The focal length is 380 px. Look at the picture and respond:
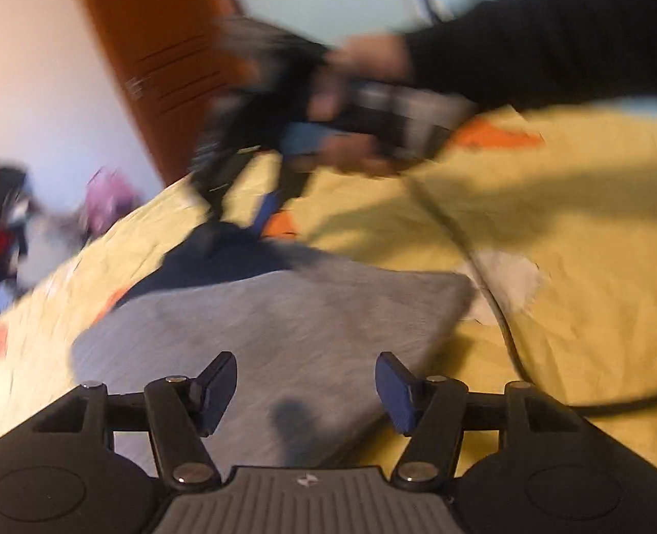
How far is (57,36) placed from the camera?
1.582m

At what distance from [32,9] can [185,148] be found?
148.7 cm

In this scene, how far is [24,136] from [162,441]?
8.191 feet

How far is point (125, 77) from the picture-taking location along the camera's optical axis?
1915 millimetres

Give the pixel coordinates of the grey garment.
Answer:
[270, 337]

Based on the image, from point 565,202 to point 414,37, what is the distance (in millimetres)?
179

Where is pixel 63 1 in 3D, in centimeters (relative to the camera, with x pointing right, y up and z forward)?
(-161.5, 167.2, 151.5)

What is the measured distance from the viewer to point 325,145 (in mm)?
253

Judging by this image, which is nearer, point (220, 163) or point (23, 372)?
point (220, 163)

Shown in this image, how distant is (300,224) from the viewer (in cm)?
38.6

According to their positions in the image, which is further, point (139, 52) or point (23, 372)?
point (139, 52)

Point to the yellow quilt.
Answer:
[593, 260]

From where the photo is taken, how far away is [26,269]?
4.555ft

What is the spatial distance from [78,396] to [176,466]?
0.135ft

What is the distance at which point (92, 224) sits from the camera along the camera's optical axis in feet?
5.928

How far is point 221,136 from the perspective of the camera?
0.224 meters

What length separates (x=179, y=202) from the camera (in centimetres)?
65.2

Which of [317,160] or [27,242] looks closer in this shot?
[317,160]

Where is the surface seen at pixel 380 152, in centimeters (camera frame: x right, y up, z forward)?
(3.4, 7.4, 24.1)
